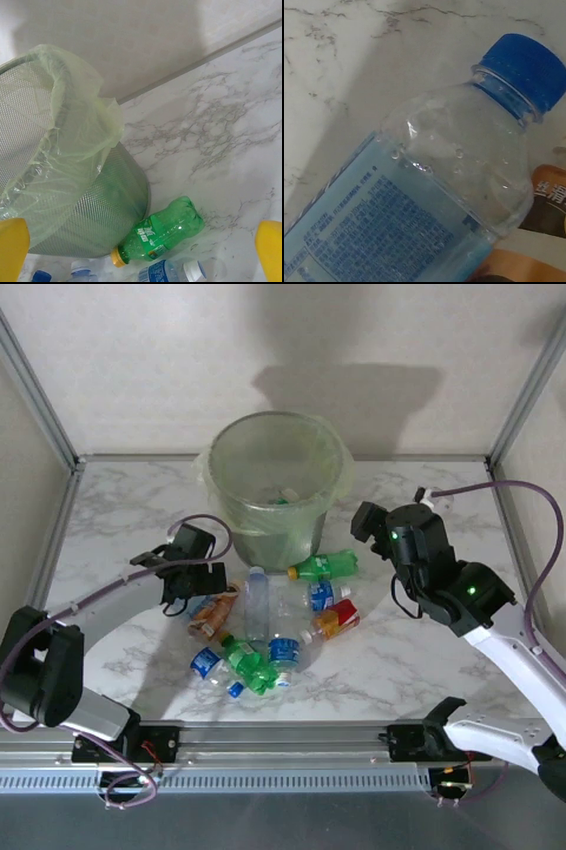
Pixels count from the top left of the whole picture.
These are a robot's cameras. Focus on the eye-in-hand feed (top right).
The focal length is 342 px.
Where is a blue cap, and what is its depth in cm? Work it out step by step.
Location: (526, 71)
Edge pixels: (496, 43), (562, 95)
Span in pixels = √((562 - 496)² + (95 - 43)²) = 84 px
Actual span ≈ 3.1 cm
Distance from the camera = focal length · actual span / span in pixels = 342 · 3.1 / 84 = 12.6 cm
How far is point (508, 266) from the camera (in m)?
0.115
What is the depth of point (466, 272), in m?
0.110
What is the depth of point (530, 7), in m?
0.159
